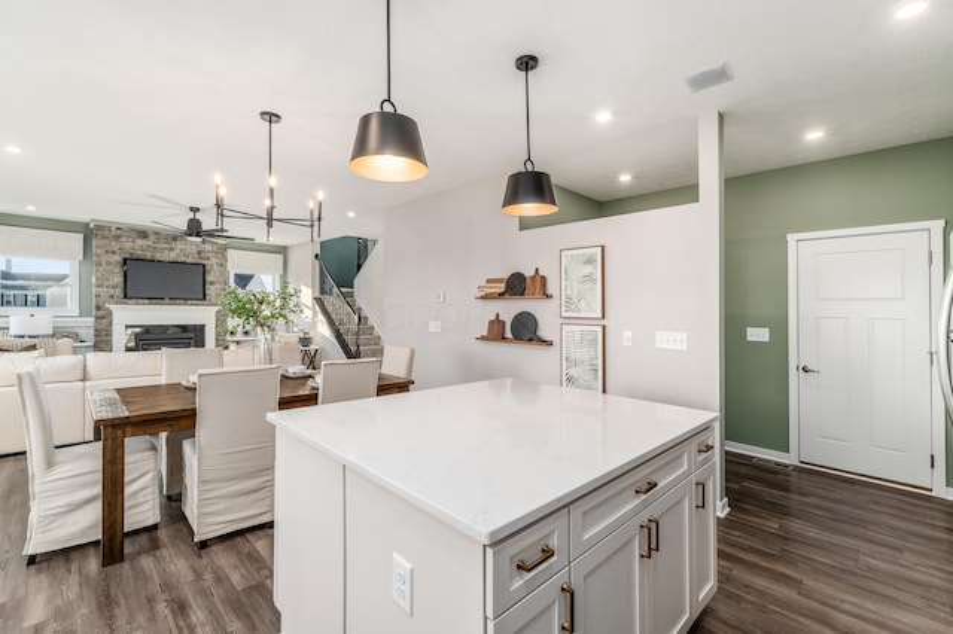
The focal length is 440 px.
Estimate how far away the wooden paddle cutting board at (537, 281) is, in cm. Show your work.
Edges: (536, 267), (536, 297)
True size ~ 28.3 cm
Apparent size = 297 - 267 = 30 px
Depth = focal length * true size / apparent size = 440 * 28.3 / 30 = 415.1 cm
